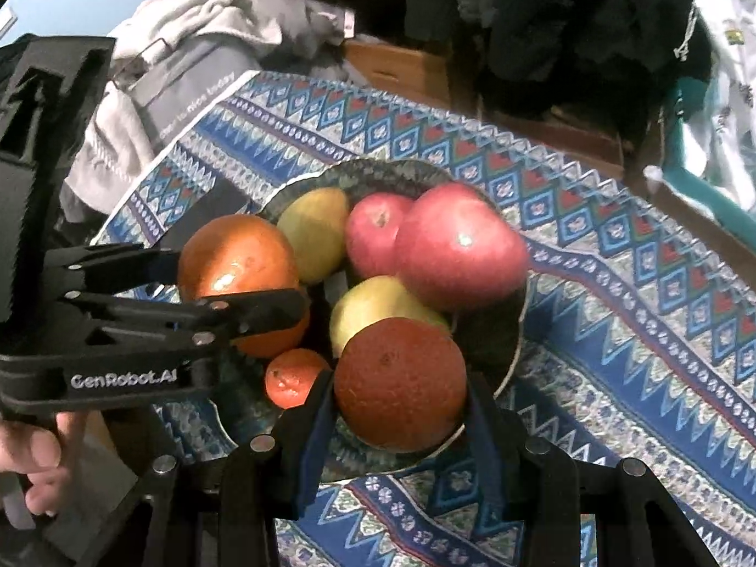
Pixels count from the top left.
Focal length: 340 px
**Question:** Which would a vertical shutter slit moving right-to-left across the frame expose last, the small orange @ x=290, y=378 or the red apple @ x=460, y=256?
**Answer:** The small orange.

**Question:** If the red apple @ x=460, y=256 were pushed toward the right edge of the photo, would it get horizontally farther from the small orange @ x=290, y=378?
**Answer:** Yes.

